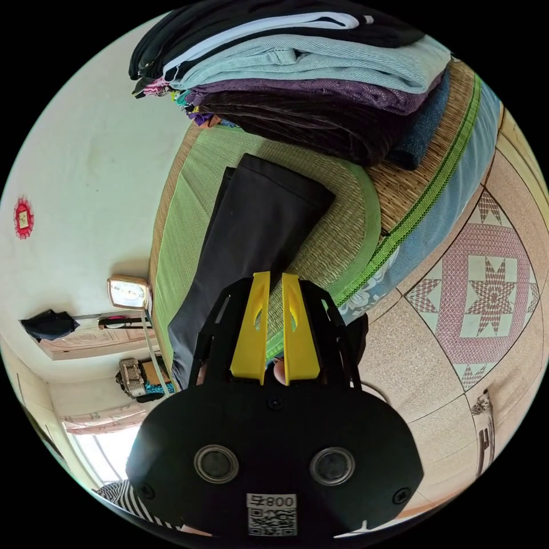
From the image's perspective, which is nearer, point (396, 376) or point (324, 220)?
point (324, 220)

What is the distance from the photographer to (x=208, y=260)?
0.311 metres

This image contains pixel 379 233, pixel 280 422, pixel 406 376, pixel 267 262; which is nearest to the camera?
pixel 280 422

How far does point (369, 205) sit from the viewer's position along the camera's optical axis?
0.133 meters

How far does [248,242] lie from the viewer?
0.755ft

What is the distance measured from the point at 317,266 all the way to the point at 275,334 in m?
0.107

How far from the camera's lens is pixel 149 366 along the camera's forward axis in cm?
168.1

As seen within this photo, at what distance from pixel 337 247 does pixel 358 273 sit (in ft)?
0.114

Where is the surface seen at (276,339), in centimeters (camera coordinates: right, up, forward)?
(-0.3, -8.4, 21.1)

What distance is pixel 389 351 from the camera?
575 millimetres

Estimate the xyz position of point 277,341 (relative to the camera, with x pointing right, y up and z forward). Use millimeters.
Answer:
(-1, -85, 210)

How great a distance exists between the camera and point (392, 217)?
12.2 cm

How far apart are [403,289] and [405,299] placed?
0.136ft

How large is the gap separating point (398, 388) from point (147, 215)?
1.625 meters

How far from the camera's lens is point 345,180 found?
0.146m

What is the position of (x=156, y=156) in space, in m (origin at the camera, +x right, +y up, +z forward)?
(-0.618, 0.617, 0.537)

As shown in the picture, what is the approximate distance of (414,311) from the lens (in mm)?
503

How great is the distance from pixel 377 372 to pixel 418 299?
0.398 m

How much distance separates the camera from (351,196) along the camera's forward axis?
14.4 cm

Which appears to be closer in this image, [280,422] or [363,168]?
[280,422]

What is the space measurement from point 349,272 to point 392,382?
799mm

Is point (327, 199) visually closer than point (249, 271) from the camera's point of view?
Yes

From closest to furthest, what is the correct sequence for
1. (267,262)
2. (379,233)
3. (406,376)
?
(379,233), (267,262), (406,376)
